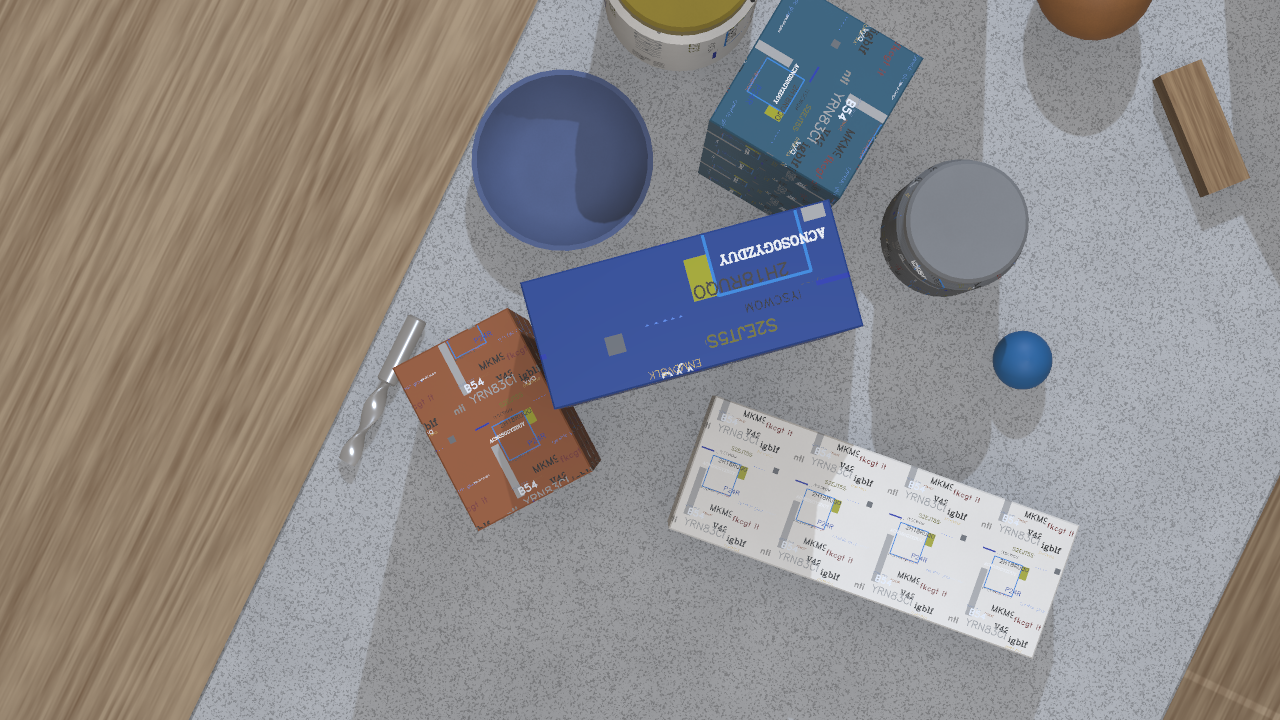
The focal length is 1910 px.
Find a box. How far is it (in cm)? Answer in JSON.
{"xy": [872, 526], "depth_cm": 103.3}
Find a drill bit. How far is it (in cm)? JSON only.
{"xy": [380, 393], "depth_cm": 109.4}
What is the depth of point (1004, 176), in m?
1.01
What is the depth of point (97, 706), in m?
1.82
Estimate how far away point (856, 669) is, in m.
1.10
